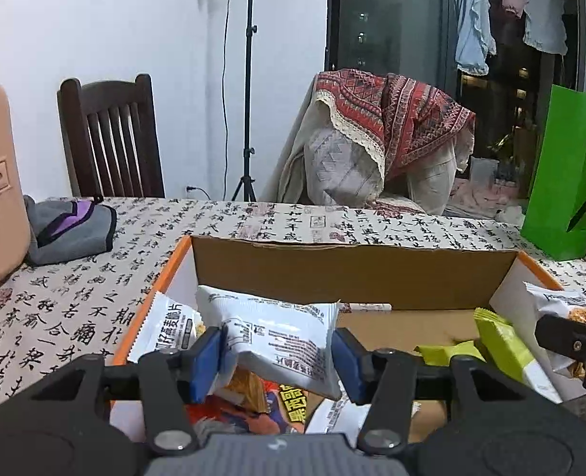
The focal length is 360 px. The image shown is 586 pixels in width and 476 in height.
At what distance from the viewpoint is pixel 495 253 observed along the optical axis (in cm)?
31.2

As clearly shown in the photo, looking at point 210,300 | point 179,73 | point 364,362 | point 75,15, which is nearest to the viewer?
point 364,362

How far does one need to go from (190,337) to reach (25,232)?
0.30 meters

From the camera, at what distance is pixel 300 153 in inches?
42.82

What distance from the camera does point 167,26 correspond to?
1.08m

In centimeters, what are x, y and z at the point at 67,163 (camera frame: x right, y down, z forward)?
(-48.3, -16.6, 65.2)

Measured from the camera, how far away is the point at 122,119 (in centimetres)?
83.0

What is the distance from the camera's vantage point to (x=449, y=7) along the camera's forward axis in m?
1.52

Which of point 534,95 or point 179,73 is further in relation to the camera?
point 534,95

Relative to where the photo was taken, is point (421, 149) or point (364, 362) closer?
point (364, 362)

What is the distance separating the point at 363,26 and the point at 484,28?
1058 millimetres

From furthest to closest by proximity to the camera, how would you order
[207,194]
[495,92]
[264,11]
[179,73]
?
[495,92], [207,194], [264,11], [179,73]

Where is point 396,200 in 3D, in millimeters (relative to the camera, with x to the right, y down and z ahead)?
(335, -120, 1121)

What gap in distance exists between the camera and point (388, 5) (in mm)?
1568

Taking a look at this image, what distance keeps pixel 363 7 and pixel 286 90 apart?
64.8 cm

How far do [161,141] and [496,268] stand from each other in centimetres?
117.3

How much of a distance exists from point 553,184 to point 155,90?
45.63 inches

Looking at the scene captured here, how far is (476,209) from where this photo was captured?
275.1 cm

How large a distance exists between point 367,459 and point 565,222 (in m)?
0.56

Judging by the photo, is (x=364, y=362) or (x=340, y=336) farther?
(x=340, y=336)

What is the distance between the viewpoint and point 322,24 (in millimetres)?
1544

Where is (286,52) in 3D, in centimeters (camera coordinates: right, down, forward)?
(-2.5, -87.8, 153.7)

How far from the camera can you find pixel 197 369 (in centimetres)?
10.1
